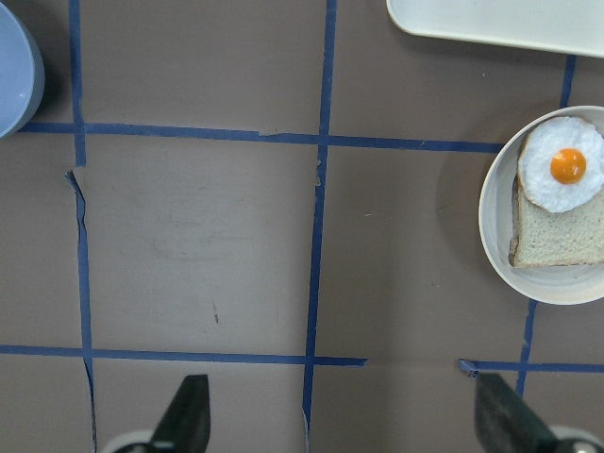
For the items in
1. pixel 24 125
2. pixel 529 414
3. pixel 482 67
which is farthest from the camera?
pixel 482 67

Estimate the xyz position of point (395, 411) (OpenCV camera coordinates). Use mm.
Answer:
(103, 207, 495)

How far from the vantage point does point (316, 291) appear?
18.38 inches

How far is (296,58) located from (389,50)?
0.295ft

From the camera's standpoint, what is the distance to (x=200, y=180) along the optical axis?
44.2cm

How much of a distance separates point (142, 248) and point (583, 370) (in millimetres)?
506

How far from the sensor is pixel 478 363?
488 millimetres

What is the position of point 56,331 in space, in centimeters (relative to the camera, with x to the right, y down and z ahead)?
(-26.5, 11.0, 46.6)

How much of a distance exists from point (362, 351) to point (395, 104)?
0.867 feet

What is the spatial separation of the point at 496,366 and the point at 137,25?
20.27 inches

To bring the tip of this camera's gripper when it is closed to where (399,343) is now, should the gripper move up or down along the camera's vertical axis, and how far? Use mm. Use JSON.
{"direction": "down", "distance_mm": 69}

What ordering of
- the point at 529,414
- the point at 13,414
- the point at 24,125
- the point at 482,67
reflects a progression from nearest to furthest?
1. the point at 529,414
2. the point at 24,125
3. the point at 482,67
4. the point at 13,414

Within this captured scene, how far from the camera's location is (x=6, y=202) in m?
0.44

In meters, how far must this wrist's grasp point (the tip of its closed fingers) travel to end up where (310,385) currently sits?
0.35

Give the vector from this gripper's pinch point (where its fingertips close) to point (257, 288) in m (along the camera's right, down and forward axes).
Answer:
(-0.063, 0.006, 0.304)

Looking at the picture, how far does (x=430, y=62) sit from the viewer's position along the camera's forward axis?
1.402 feet

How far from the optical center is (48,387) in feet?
1.57

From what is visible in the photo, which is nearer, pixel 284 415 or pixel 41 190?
pixel 41 190

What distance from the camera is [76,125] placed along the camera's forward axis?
42.8 centimetres

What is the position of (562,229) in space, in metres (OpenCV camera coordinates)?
(0.260, 0.002, 0.442)

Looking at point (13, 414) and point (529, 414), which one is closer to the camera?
point (529, 414)

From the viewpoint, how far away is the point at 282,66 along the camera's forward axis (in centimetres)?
42.4

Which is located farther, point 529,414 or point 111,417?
point 111,417

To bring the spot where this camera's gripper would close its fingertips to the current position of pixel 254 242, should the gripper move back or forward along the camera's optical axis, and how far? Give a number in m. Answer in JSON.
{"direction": "forward", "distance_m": 0.295}

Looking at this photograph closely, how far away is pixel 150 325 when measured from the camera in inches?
18.42

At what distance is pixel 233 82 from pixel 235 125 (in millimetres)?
41

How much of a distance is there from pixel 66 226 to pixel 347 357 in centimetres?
32.6
